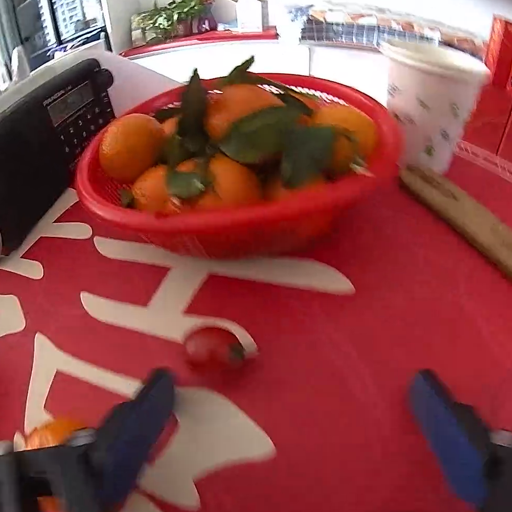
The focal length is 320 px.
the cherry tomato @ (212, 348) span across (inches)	0.6
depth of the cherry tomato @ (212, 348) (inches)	4.4
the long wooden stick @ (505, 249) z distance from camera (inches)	5.9
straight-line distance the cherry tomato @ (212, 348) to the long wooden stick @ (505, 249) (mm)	158
